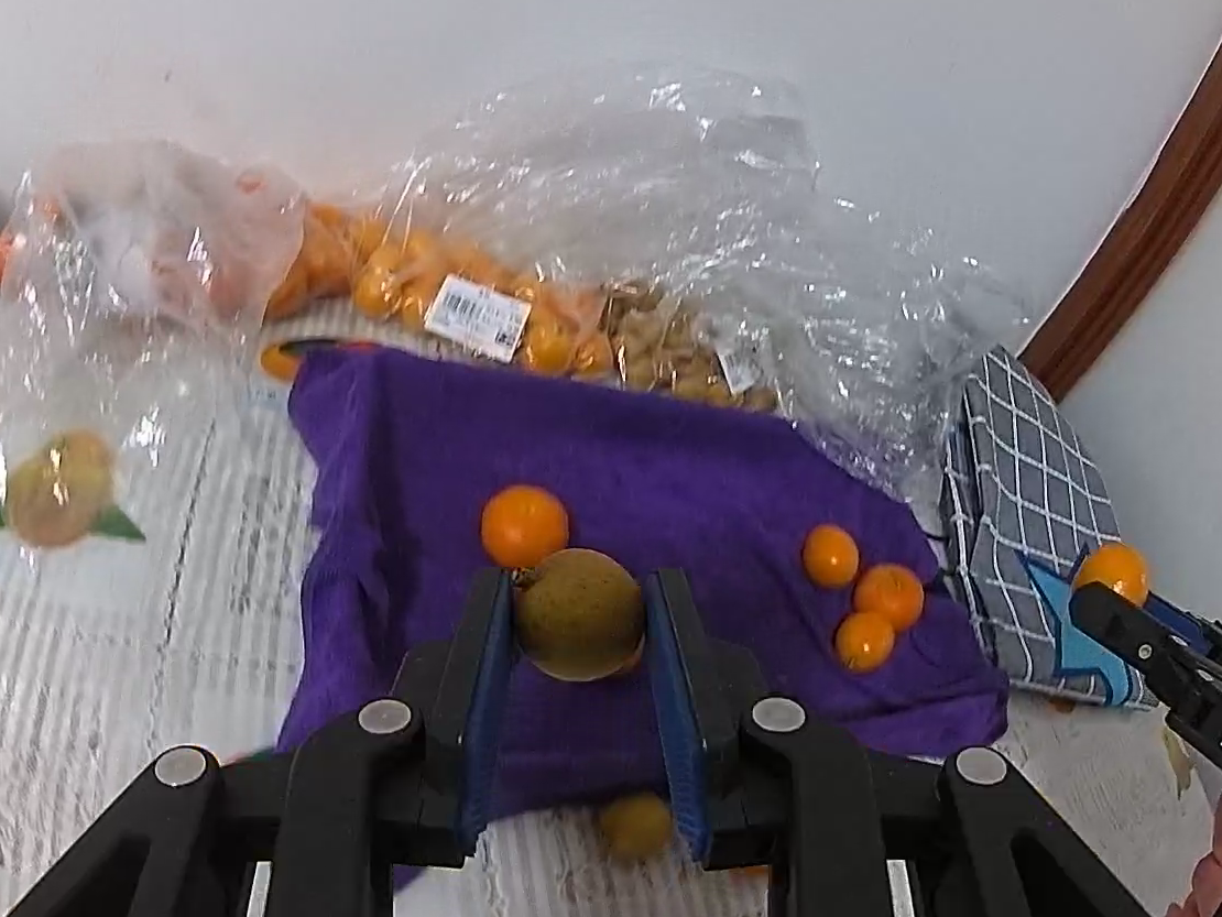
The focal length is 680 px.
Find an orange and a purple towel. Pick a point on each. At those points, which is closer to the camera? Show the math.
Orange: at (523, 523), depth ≈ 29.3 cm
Purple towel: at (719, 493), depth ≈ 39.2 cm
Comparison: 29.3 < 39.2
Answer: orange
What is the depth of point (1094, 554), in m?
0.203
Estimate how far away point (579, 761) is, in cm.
21.5
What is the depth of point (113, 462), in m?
0.265
